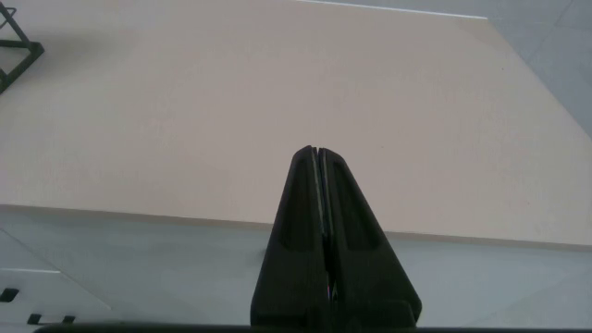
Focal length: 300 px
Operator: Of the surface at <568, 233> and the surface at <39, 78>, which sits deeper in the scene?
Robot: the surface at <39, 78>
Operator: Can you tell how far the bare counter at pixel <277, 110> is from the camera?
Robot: 45 centimeters
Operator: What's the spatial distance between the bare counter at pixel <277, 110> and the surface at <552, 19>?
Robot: 75 centimeters
